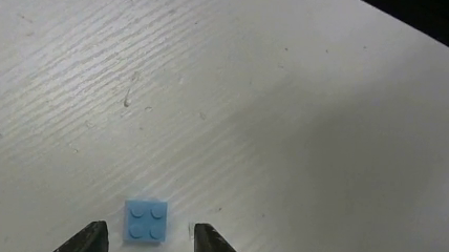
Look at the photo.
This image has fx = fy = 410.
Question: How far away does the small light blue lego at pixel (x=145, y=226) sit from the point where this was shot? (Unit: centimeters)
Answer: 16.7 centimeters.

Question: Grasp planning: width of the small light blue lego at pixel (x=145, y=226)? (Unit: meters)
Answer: 0.017 meters.

